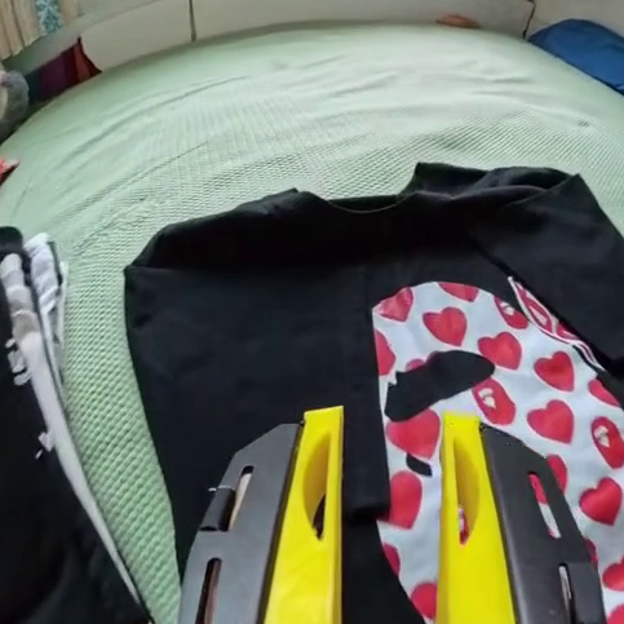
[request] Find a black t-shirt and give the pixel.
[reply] 288,323
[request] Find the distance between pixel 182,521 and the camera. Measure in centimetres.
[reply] around 27.3cm
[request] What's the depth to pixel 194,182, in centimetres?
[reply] around 57.6cm
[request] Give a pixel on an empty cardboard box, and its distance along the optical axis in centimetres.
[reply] I can't tell, because I don't see any empty cardboard box.
